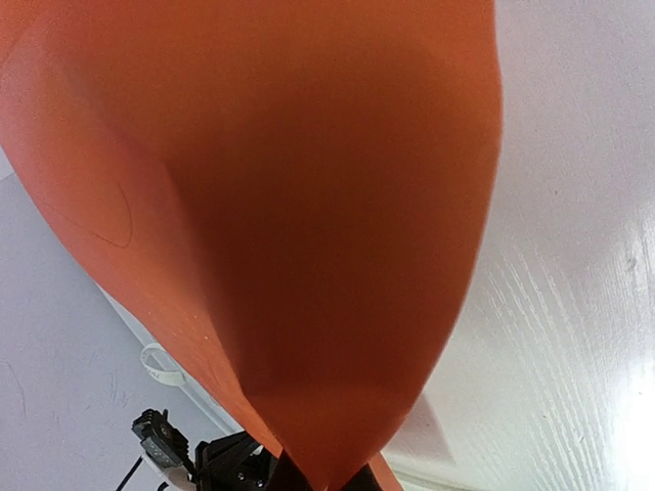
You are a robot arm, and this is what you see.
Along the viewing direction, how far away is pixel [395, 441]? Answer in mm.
Pixel [395, 441] lies at roughly 187 millimeters from the camera.
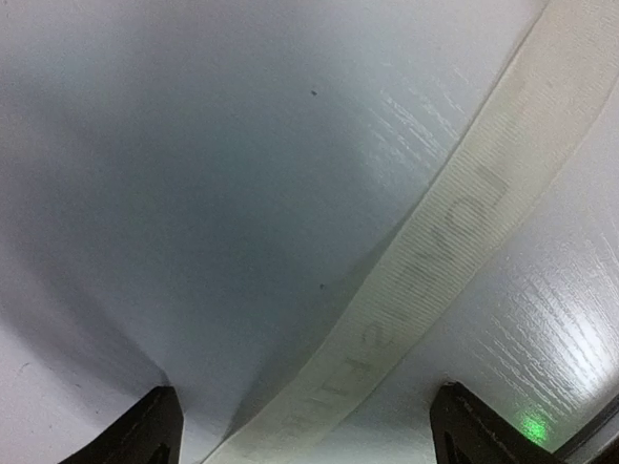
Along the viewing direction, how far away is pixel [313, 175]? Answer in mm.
Pixel [313, 175] lies at roughly 74 millimeters from the camera.
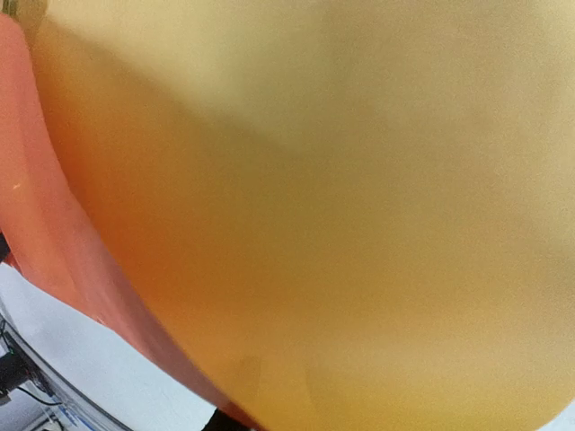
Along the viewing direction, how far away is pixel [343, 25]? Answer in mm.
Pixel [343, 25] lies at roughly 58 millimeters from the camera.
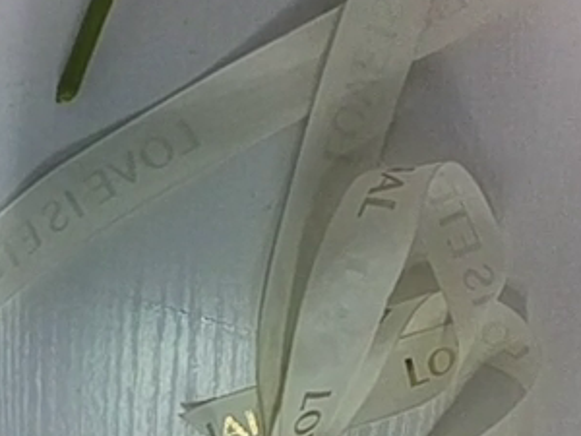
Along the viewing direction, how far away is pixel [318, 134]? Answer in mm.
Pixel [318, 134] lies at roughly 195 millimeters from the camera.
